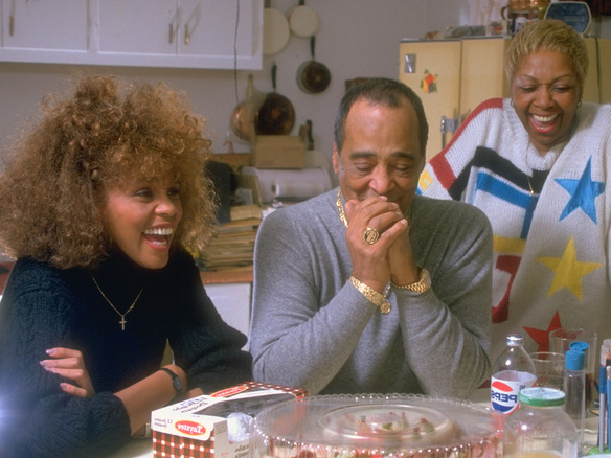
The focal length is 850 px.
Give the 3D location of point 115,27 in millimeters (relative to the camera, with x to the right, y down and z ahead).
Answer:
(-892, -946, 4012)

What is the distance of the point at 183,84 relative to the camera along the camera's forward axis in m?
4.46

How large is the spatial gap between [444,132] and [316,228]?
75.0 inches

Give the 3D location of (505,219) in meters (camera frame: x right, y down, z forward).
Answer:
(0.51, -0.03, 2.12)

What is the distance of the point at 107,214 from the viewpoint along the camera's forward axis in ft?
5.47

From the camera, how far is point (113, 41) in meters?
4.02

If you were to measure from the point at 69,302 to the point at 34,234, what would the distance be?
5.9 inches

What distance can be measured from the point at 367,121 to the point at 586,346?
57 centimetres

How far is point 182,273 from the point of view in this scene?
181 centimetres

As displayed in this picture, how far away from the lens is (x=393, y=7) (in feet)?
15.8

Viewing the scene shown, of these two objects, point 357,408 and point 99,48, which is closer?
point 357,408

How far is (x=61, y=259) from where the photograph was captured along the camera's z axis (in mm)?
1589

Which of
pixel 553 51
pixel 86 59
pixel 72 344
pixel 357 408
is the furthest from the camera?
pixel 86 59

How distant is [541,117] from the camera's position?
6.69 feet

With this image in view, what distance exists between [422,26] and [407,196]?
3.44 meters

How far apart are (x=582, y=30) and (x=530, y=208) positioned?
126cm

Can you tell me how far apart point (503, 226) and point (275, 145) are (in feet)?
7.85

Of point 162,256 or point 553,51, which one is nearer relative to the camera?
point 162,256

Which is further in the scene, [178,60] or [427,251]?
[178,60]

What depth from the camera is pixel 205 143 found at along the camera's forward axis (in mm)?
1834

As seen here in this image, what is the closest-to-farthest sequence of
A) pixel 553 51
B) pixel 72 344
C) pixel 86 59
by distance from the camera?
pixel 72 344 < pixel 553 51 < pixel 86 59

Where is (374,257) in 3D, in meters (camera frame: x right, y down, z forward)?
(0.12, 0.05, 1.53)

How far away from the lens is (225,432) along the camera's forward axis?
1.23m
